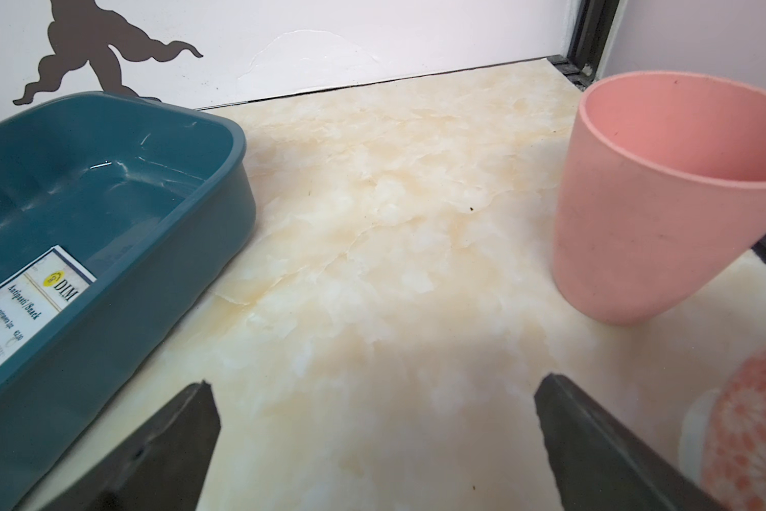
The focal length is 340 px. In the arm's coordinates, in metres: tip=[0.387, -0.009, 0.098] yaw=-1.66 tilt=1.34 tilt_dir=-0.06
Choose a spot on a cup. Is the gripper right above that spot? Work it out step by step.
Cup: at (669, 207)
Spot straight below the gripper: (401, 494)
Gap right in the image ≈ 0.116 m
Gap up in the image ≈ 0.064 m
Image right, in the arm's axes = (cos(yaw), sin(yaw)) = (cos(-1.66), sin(-1.66)) = (-0.089, -0.996)
Image up, in the arm's axes = (-sin(yaw), cos(yaw)) = (0.996, -0.089)
Move = gap right * image right + gap up * image up = 0.116 * (-0.089, -0.996) + 0.064 * (0.996, -0.089) = (0.053, -0.121) m
Goal = tip + move = (0.387, -0.009) + (0.053, -0.121) = (0.440, -0.130) m
Distance to move = sqrt(0.053^2 + (-0.121)^2) = 0.132 m
Lined up (within 0.02 m)? 0.132 >= 0.02, so no
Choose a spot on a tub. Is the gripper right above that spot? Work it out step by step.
Tub: at (139, 249)
Spot straight below the gripper: (401, 494)
Gap right in the image ≈ -0.123 m
Gap up in the image ≈ 0.078 m
Image right, in the arm's axes = (cos(yaw), sin(yaw)) = (cos(-1.66), sin(-1.66)) = (-0.089, -0.996)
Image up, in the arm's axes = (-sin(yaw), cos(yaw)) = (0.996, -0.089)
Move = gap right * image right + gap up * image up = -0.123 * (-0.089, -0.996) + 0.078 * (0.996, -0.089) = (0.089, 0.116) m
Goal = tip + move = (0.387, -0.009) + (0.089, 0.116) = (0.476, 0.107) m
Distance to move = sqrt(0.089^2 + 0.116^2) = 0.146 m
Lined up (within 0.02 m)? 0.146 >= 0.02, so no
